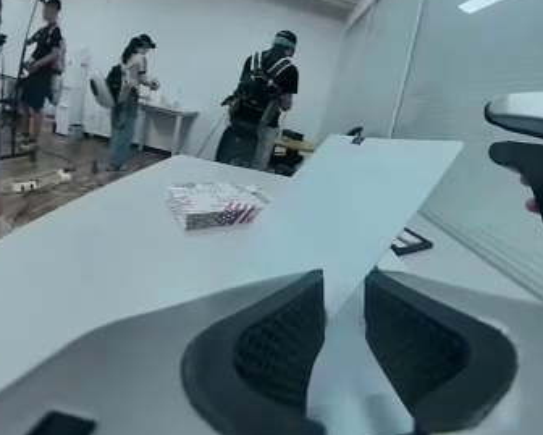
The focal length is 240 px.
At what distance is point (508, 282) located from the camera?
415 millimetres

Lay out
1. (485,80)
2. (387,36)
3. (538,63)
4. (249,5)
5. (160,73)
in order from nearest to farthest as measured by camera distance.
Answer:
1. (538,63)
2. (485,80)
3. (387,36)
4. (249,5)
5. (160,73)

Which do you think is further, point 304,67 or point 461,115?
point 304,67

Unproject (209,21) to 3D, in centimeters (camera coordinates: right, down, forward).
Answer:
(-105.3, -263.0, 280.8)

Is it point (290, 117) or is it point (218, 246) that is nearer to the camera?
point (218, 246)

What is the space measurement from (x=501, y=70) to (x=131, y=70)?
3195mm

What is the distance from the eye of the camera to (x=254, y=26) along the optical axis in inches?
110.42

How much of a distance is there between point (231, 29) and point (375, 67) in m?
2.45

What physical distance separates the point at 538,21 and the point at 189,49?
3.79 meters

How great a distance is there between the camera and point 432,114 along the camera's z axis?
0.80m

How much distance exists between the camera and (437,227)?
2.408 feet

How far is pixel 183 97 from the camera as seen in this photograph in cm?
323.8

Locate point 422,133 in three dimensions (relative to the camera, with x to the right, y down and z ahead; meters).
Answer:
(0.646, -0.347, 0.870)

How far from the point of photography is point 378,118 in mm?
1333

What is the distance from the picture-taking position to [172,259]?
416 mm

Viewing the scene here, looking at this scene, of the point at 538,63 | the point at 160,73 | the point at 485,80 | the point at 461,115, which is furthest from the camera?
the point at 160,73

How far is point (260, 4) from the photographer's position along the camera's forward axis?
2670mm

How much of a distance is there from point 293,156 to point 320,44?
5.961 feet

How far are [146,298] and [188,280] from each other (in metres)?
0.07

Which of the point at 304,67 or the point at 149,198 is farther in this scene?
the point at 304,67

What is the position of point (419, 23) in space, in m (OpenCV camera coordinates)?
(0.766, -1.052, 0.884)

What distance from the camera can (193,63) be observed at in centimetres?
305.1

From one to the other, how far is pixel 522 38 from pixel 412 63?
70.3 cm
